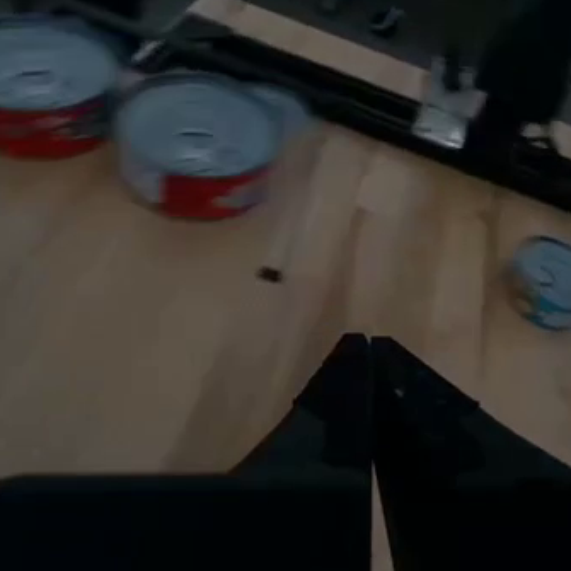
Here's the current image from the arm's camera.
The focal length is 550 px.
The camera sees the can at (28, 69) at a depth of 28cm.
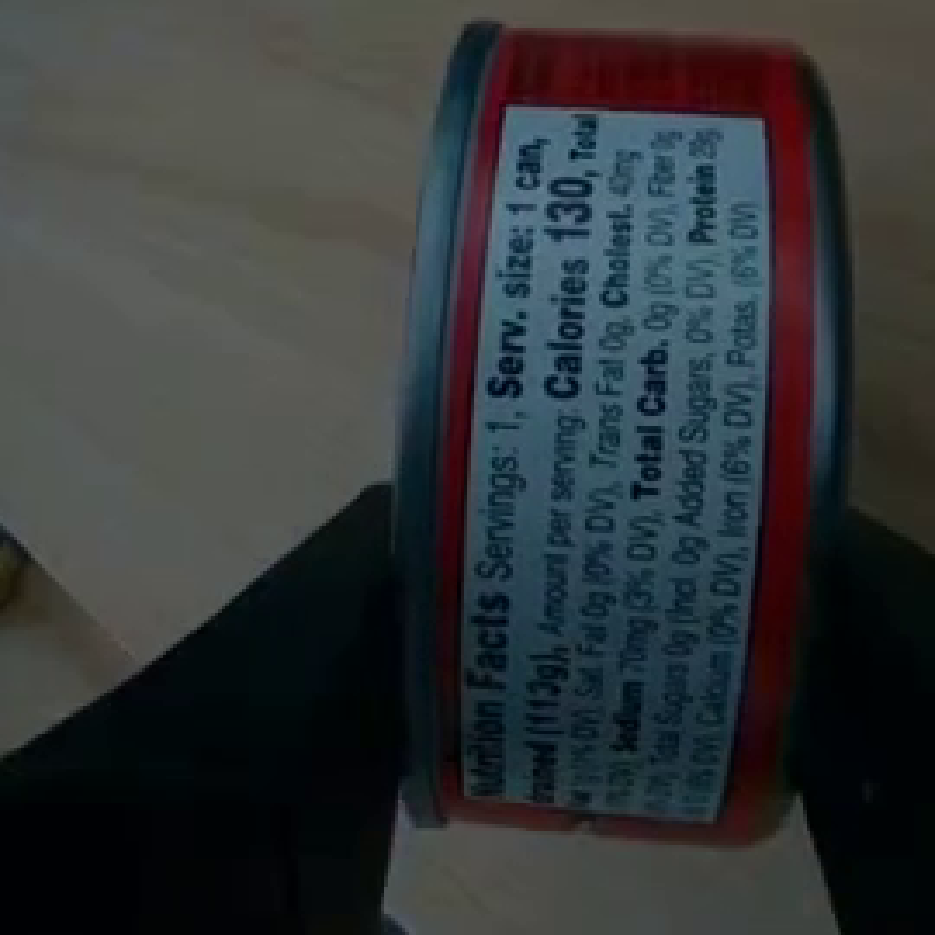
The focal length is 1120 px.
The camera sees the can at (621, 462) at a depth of 8cm.
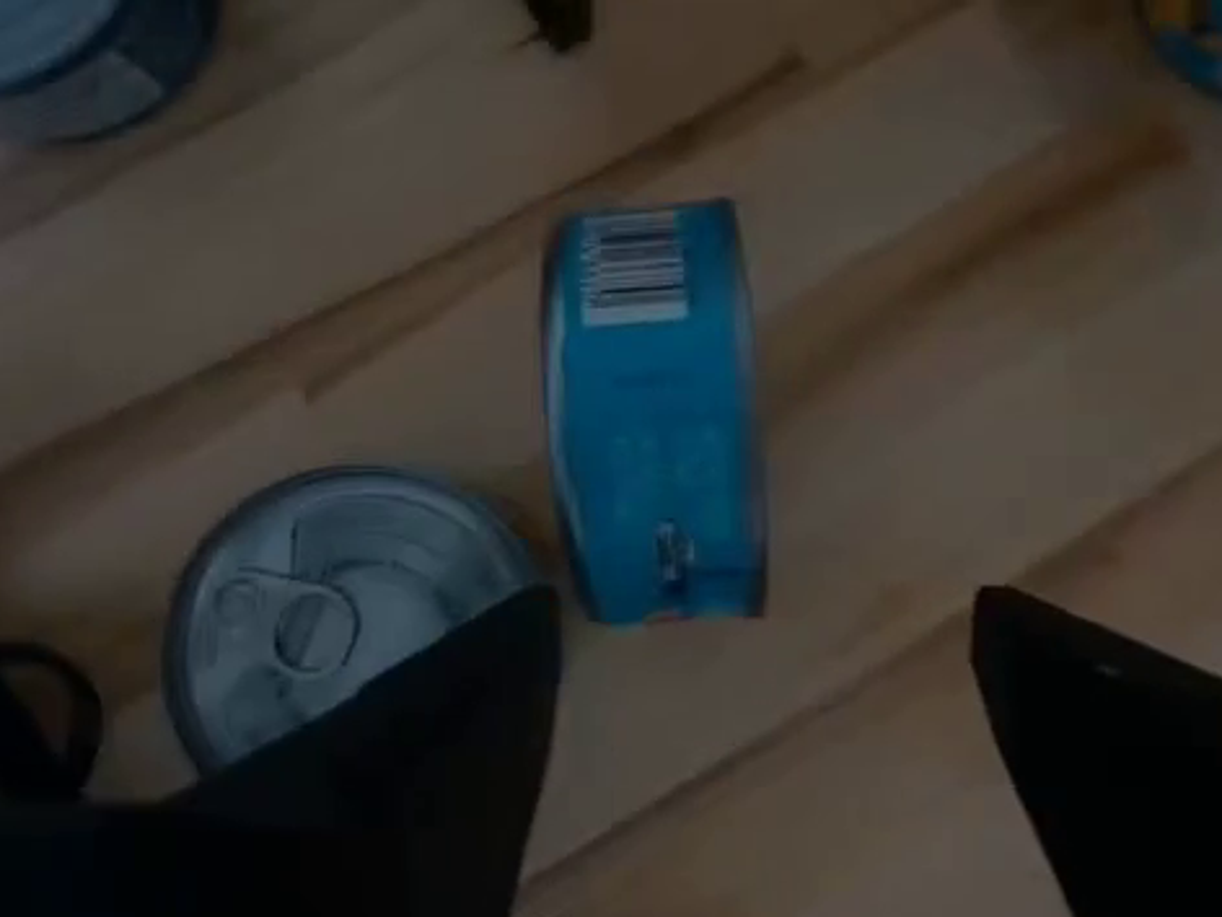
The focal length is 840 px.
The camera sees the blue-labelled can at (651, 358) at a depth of 12cm.
